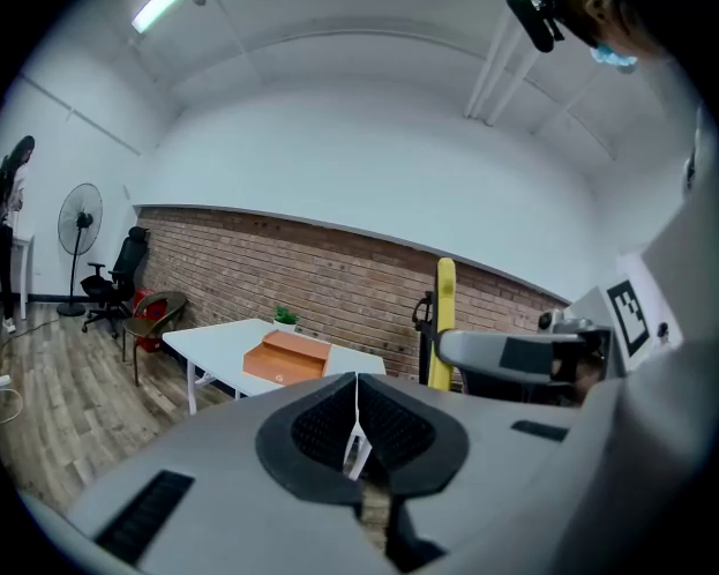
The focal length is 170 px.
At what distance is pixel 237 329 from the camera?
2.359 feet

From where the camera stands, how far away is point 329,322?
110.4 cm

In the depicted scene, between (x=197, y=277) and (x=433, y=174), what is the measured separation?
78.15 inches

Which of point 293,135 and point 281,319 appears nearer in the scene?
point 281,319

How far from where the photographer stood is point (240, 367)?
448 mm

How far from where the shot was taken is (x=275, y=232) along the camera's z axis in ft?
3.776

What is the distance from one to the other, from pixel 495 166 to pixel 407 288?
3.955 feet

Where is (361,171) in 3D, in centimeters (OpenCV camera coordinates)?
(1.7, -75.9, 101.6)

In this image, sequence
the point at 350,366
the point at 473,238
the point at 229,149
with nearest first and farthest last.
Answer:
1. the point at 350,366
2. the point at 473,238
3. the point at 229,149

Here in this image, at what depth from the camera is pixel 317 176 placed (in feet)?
3.357

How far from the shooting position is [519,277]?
0.961m

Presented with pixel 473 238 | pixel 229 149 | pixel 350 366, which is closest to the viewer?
pixel 350 366

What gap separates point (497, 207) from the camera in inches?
38.63

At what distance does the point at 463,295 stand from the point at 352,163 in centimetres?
116.2

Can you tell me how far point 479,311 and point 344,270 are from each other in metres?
0.976

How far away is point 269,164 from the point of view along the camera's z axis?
3.420 ft

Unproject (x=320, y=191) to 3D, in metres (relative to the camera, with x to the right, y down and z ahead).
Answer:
(-0.249, -0.617, 1.016)

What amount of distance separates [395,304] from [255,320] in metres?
0.873

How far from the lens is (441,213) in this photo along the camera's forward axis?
98.9 centimetres

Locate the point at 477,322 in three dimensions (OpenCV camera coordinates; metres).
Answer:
(0.821, 0.247, 1.077)

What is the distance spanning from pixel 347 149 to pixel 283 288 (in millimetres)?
1069

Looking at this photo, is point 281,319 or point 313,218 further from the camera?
point 313,218

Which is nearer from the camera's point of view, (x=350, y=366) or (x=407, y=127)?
(x=350, y=366)
